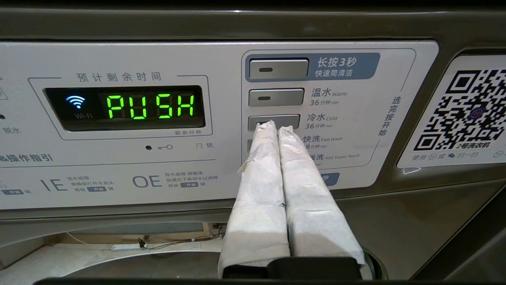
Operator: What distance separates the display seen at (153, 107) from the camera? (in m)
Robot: Around 0.125 meters.
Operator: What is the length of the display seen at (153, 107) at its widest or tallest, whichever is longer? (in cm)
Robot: Around 6.9 centimeters.
